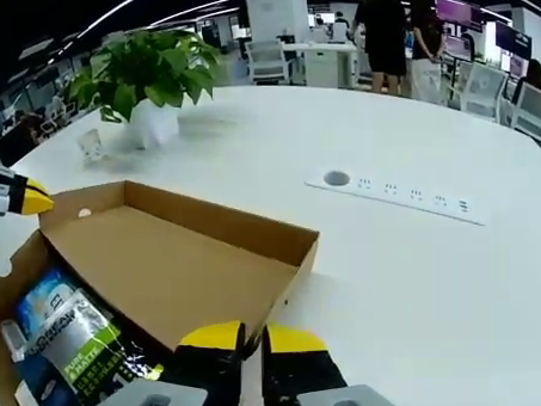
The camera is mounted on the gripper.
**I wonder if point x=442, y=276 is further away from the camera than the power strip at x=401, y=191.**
No.

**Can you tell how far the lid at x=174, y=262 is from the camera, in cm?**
22.6 centimeters.

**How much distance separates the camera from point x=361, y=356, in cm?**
18.1 centimeters.

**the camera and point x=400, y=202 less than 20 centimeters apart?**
No.

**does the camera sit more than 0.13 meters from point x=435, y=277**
Yes.

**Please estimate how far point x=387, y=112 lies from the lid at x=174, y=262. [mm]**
659 millimeters.

